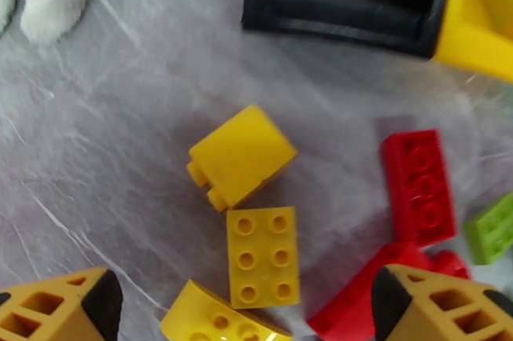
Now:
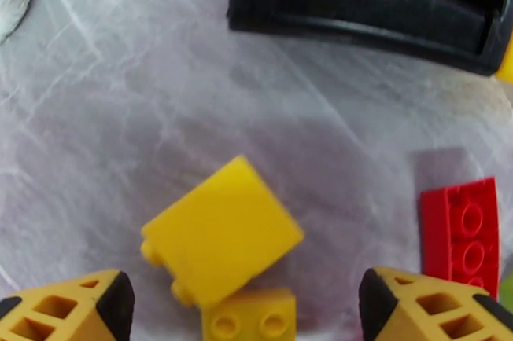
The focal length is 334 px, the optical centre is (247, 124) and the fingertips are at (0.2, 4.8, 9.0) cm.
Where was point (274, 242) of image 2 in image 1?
[277, 156]
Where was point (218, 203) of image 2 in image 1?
[240, 132]
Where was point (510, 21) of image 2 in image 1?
[437, 19]
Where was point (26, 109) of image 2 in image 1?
[83, 89]
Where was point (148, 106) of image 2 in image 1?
[183, 86]
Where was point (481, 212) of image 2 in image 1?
[429, 154]
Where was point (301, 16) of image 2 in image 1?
[290, 22]
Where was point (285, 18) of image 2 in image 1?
[279, 23]
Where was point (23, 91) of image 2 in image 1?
[81, 76]
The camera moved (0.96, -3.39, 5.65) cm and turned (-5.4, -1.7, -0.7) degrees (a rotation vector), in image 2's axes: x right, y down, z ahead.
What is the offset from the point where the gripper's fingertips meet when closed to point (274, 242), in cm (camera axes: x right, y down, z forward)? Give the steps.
In image 1: (277, 156)
Lens distortion: small
With the camera's turn undone = (277, 156) rotated by (5.4, 1.7, 0.7) degrees = (287, 125)
Disparity in y = 125 - 242 = -117 px
Pixels from centre = 125 - 124 = 1 px
Depth = (focal length * move down - pixels from centre * move ahead) / disparity = (334 * (-3.39) - 1 * 5.65) / (-117) = (-1132.26 - 5.65) / (-117) = -1137.91 / (-117) = 9.7 cm
Right of the camera ~ 0.8 cm
Down from the camera ~ 3.6 cm
Offset = (right, down, depth) - fingertips = (0.8, 3.6, 9.7) - (0.2, 4.8, 9.0) = (0.6, -1.2, 0.7) cm
Would closing now pinch that exact spot? maybe
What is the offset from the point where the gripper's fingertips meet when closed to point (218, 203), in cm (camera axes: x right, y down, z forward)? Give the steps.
In image 1: (240, 132)
Lens distortion: small
With the camera's turn undone = (240, 132) rotated by (5.4, 1.7, 0.7) degrees = (250, 100)
Disparity in y = 100 - 203 = -103 px
Pixels from centre = 100 - 124 = -24 px
Depth = (focal length * move down - pixels from centre * move ahead) / disparity = (334 * (-3.39) - (-24) * 5.65) / (-103) = (-1132.26 - (-135.6)) / (-103) = -996.66 / (-103) = 9.7 cm
Right of the camera = (x - centre x) * depth / focal length = (218 - 247) * 9.7 / 334 = -0.8 cm
Down from the camera = (y - centre y) * depth / focal length = (203 - 124) * 9.7 / 334 = 2.3 cm
Offset = (right, down, depth) - fingertips = (-0.8, 2.3, 9.7) - (0.2, 4.8, 9.0) = (-1.0, -2.5, 0.7) cm
Would closing now pinch that exact spot? no
